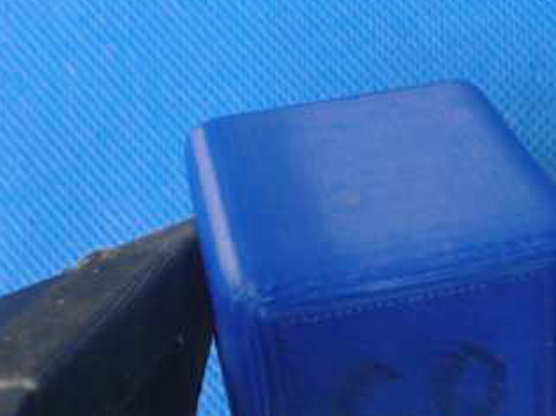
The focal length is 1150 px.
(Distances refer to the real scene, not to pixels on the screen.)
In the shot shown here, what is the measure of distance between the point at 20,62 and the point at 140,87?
0.067 ft

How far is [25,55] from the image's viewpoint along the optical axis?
19.1 cm

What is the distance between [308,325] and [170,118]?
3.28 inches

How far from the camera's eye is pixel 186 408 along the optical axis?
0.448ft

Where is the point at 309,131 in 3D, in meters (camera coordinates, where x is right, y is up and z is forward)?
(0.004, 0.009, 0.135)

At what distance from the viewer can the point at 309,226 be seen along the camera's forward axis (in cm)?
11.5

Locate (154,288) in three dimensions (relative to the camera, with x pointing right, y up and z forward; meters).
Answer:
(-0.013, -0.008, 0.122)

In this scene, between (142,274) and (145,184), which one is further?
(145,184)

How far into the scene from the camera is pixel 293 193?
121mm

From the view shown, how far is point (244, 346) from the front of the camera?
0.11 meters

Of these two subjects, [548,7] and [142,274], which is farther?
[548,7]

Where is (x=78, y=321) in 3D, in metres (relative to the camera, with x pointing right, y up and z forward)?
(-0.019, -0.011, 0.110)

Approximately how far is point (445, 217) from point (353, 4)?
0.258 ft

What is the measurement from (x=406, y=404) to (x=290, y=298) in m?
0.02

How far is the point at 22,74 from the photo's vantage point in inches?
7.50

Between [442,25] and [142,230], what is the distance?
0.06m

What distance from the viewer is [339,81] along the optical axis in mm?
184

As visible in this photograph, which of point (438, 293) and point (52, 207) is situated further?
point (52, 207)

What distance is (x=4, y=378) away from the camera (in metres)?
0.10

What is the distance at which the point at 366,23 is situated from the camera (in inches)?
7.27
